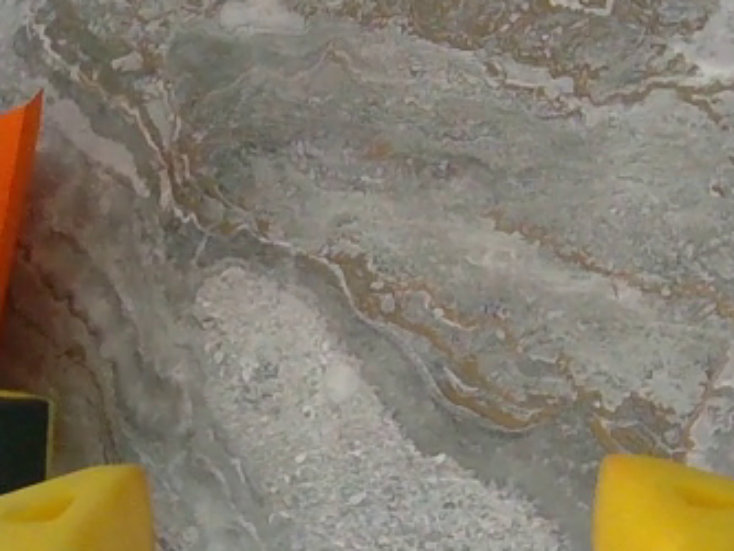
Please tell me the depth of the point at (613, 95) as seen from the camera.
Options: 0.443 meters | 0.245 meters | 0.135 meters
0.245 meters
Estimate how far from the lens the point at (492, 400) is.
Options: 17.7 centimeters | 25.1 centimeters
25.1 centimeters
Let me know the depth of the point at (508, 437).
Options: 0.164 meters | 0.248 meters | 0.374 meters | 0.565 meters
0.248 meters
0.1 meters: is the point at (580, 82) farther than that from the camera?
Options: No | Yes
Yes
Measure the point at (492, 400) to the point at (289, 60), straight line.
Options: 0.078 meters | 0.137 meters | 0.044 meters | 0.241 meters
0.137 meters
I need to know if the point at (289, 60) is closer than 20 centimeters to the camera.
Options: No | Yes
No
